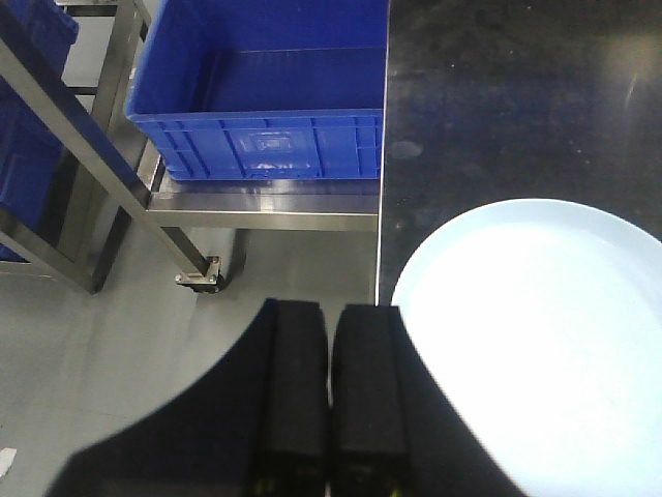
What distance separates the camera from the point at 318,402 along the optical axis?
3.37 inches

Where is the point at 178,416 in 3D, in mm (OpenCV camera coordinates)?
(-20, 28, 74)

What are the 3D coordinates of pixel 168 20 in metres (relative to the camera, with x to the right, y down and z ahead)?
(-0.265, -0.361, 0.911)

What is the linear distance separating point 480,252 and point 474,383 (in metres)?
0.081

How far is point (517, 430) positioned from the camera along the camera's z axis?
0.893 ft

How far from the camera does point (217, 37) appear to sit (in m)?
1.055

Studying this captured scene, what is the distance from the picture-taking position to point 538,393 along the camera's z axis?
0.916 ft

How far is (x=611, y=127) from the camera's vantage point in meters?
0.360

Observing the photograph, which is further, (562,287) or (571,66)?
(571,66)

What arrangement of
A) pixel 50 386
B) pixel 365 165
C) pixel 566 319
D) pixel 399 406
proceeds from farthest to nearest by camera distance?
pixel 50 386 > pixel 365 165 > pixel 566 319 > pixel 399 406

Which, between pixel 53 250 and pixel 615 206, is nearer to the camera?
pixel 615 206

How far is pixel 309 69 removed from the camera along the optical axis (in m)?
1.023

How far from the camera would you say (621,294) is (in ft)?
0.981

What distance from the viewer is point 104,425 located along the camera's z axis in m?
1.159

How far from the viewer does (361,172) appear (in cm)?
86.2

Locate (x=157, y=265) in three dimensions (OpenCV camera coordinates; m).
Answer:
(-0.423, 0.106, 1.354)

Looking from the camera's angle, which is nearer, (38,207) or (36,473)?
(36,473)

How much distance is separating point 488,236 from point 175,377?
1.028 metres

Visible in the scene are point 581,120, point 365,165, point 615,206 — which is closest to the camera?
point 615,206

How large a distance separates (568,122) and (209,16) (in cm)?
81.9

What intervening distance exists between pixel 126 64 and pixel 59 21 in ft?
0.668

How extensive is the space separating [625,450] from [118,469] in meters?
0.281

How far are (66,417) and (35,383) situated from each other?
0.130 metres
